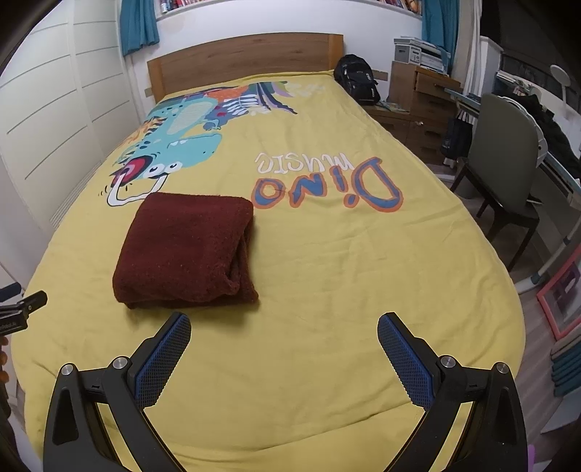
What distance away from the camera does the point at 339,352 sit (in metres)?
0.283

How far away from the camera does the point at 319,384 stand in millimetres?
258

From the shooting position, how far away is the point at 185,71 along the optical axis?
1257 mm

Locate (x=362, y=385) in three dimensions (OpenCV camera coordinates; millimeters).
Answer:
(102, 185, 251)

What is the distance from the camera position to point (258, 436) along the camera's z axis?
214 mm

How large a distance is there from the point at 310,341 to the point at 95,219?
70.9cm

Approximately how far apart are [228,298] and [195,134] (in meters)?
0.834

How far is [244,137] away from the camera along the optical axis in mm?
752

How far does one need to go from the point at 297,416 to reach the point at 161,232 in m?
0.350

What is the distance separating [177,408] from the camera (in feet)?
0.763

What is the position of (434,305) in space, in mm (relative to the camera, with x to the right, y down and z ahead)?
(247, 95, 310)

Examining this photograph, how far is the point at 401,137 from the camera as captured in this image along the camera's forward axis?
58.17 inches

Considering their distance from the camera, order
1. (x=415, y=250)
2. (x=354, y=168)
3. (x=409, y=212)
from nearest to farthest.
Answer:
1. (x=415, y=250)
2. (x=409, y=212)
3. (x=354, y=168)

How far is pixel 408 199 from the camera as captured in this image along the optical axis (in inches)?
18.91

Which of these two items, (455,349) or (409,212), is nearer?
(455,349)

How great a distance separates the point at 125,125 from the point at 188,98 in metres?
0.728

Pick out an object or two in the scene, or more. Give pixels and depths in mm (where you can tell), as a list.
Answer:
- grey chair (505, 153)
- black backpack (358, 82): 1267 mm
- garment (185, 251): 321 mm

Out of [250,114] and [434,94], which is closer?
[250,114]
